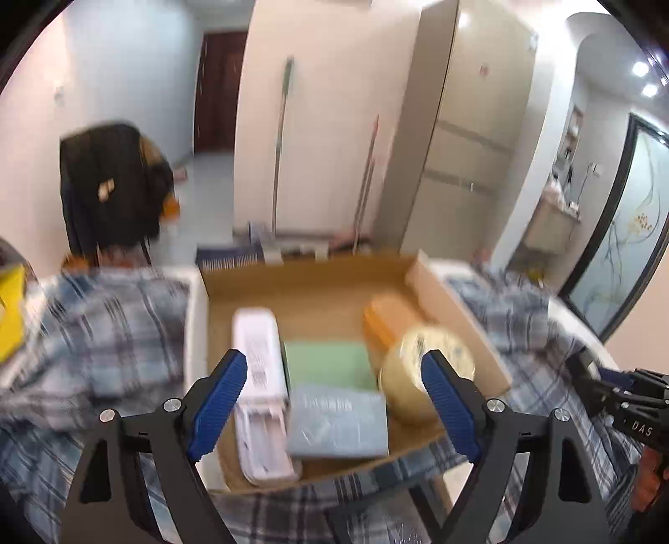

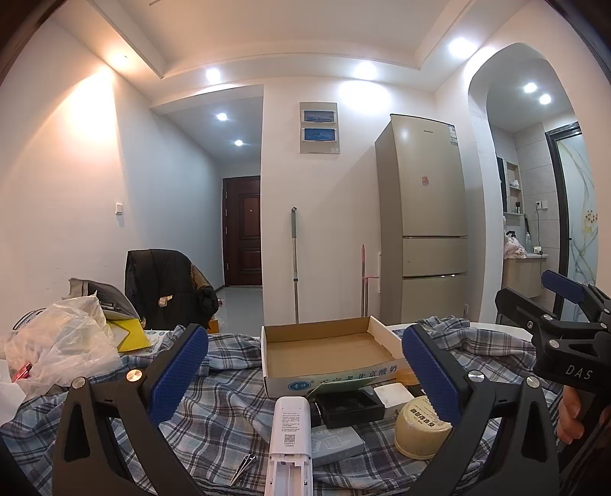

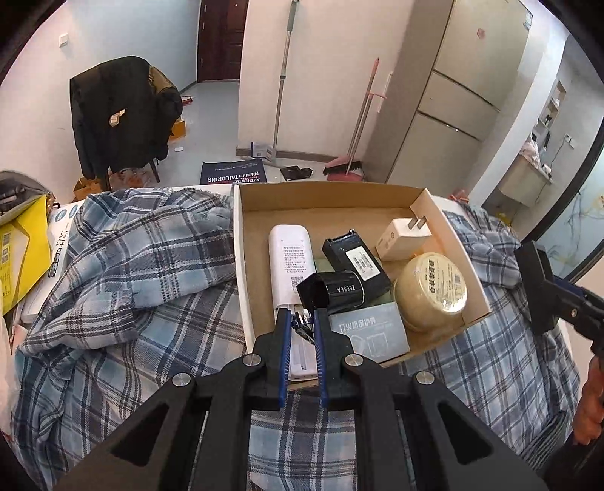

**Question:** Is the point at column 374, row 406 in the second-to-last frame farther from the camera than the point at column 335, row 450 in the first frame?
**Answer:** Yes

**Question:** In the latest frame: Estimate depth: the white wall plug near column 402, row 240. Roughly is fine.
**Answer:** 8 in

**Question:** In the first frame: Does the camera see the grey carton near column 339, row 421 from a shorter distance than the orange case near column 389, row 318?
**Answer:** Yes

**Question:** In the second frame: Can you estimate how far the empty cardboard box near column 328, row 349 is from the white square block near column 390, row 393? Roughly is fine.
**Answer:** 7 in

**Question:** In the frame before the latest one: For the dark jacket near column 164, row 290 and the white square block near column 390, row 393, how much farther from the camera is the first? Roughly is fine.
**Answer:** 41 in

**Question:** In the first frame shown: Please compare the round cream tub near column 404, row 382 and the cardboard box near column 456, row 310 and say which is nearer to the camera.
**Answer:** The round cream tub

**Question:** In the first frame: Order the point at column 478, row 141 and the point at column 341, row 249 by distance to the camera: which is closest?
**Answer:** The point at column 478, row 141

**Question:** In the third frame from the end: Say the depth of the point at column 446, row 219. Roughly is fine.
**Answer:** 48 in

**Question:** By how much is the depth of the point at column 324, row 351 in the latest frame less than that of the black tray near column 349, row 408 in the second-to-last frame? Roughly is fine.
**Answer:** 6 in

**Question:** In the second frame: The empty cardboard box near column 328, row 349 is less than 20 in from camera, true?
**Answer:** Yes

